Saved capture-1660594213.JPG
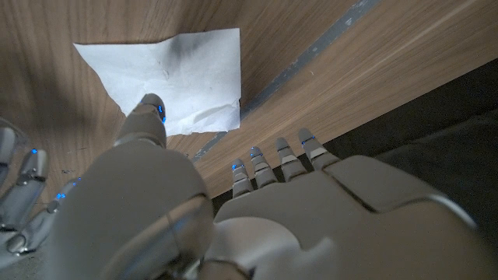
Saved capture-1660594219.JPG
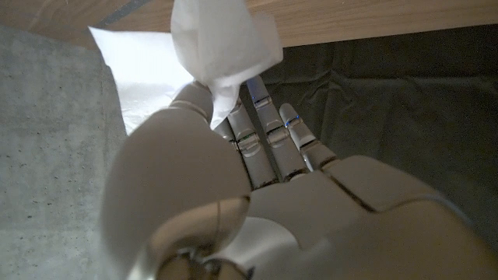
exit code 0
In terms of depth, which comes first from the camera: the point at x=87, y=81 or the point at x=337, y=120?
point at x=337, y=120
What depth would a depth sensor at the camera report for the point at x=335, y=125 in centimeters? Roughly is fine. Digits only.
37
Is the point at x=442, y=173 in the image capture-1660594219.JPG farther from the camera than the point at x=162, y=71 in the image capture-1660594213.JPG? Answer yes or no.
yes
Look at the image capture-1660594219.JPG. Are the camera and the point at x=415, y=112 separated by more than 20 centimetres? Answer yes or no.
yes
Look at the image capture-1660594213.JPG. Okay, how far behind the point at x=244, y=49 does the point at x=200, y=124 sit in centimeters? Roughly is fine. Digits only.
7
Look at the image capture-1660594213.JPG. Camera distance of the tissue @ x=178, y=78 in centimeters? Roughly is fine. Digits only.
19
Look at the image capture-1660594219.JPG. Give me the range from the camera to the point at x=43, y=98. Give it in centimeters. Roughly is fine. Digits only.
64
